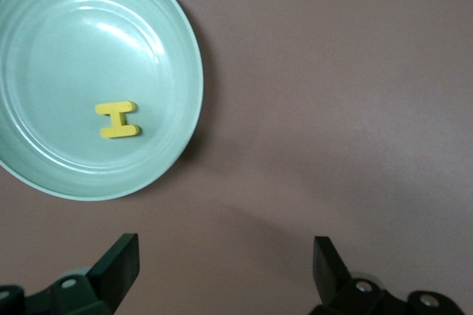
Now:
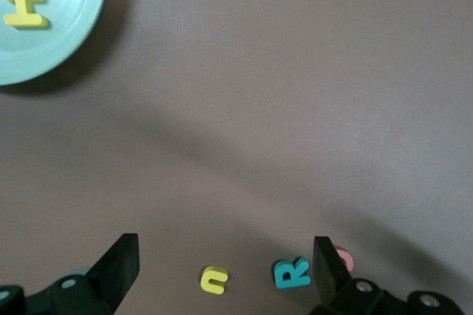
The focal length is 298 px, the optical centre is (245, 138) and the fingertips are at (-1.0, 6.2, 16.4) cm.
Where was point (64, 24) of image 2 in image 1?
[156, 129]
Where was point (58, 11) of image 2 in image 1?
[149, 117]
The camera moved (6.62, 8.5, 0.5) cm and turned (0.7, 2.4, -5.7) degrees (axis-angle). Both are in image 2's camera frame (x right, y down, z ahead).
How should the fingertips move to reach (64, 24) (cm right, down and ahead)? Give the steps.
In image 1: (156, 129)
Lens distortion: small
With the camera's turn undone = (156, 129) rotated by (-0.7, -2.4, 5.7) degrees = (143, 123)
Parallax in y = 123 − 24 = 99 px
Pixels from centre = 123 − 138 = -15 px
Depth = (focal length × move down − pixels from centre × move ahead) / parallax = (298 × 8.5 − (-15) × 0.5) / 99 = (2533 − (-7.5)) / 99 = 2540.5 / 99 = 25.7 cm
Right of the camera ≈ -15.8 cm
Down from the camera ≈ -10.0 cm
From the fingertips = (right, down, depth) − fingertips = (-15.8, -10.0, 25.7) − (-1.0, 6.2, 16.4) = (-14.8, -16.2, 9.3) cm
Between the fingers? no
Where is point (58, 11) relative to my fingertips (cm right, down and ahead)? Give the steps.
In image 1: (149, 117)
Lens distortion: small
With the camera's turn undone = (149, 117) rotated by (-0.7, -2.4, 5.7) degrees = (138, 110)
Parallax in y = 110 − 11 = 99 px
Pixels from centre = 110 − 138 = -28 px
Depth = (focal length × move down − pixels from centre × move ahead) / parallax = (298 × 8.5 − (-28) × 0.5) / 99 = (2533 − (-14)) / 99 = 2547 / 99 = 25.7 cm
Right of the camera ≈ -16.3 cm
Down from the camera ≈ -11.1 cm
From the fingertips = (right, down, depth) − fingertips = (-16.3, -11.1, 25.7) − (-1.0, 6.2, 16.4) = (-15.3, -17.3, 9.3) cm
Between the fingers? no
